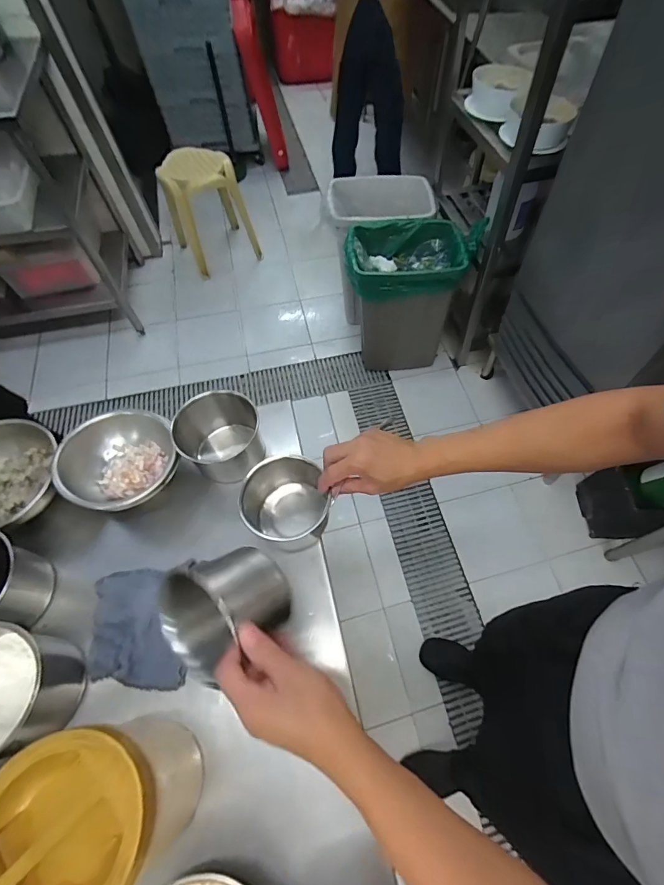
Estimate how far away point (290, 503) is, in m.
0.51
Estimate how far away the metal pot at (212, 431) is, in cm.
61.9
